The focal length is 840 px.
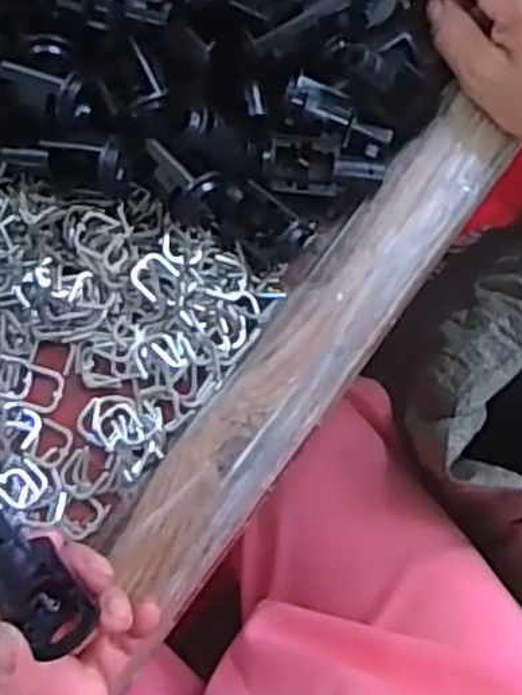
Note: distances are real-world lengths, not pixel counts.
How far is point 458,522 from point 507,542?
31 millimetres

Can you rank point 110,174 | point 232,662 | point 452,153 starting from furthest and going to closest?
point 232,662
point 452,153
point 110,174

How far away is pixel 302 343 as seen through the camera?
14.54 inches

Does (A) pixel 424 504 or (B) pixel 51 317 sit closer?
(B) pixel 51 317

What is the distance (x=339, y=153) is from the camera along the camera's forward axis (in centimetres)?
37.2

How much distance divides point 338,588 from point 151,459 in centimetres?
16.8

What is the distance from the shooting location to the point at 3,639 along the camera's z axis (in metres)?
0.28

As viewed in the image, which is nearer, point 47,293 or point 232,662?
point 47,293

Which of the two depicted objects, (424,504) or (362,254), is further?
(424,504)

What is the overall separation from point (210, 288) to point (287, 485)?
0.17m

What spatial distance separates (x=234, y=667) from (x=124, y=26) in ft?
1.11

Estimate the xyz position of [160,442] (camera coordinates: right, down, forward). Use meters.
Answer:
(-0.044, 0.041, 0.370)

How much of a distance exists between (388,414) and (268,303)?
20.1 cm

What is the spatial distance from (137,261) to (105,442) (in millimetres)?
81

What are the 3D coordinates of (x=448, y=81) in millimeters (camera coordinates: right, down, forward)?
(88, -125, 386)

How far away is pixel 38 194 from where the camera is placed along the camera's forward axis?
1.196 ft

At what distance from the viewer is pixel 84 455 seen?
0.37 m

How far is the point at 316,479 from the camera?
0.49 metres

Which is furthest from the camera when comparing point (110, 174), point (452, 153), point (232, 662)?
point (232, 662)

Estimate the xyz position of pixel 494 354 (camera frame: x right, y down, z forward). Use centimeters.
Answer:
(13.6, 0.4, 48.7)

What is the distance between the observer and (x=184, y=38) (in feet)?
1.14

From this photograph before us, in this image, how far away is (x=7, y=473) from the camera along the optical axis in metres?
0.37

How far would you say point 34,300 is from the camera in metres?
0.36
